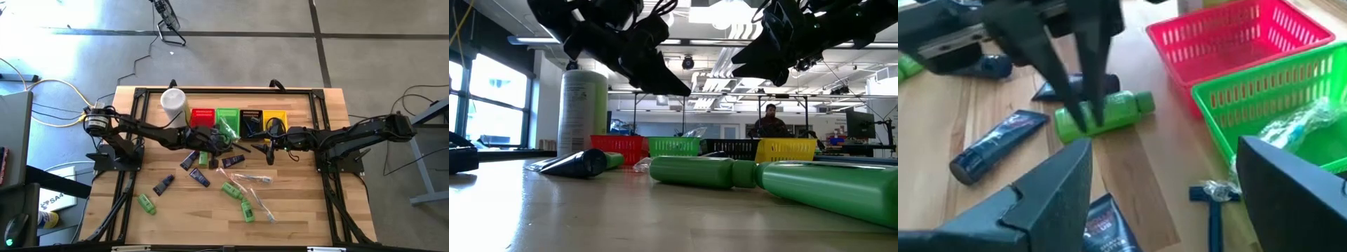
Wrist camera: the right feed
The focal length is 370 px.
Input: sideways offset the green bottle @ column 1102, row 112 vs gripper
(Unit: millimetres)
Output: 29 millimetres left.
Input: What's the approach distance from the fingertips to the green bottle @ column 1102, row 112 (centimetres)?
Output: ~8.6 centimetres.
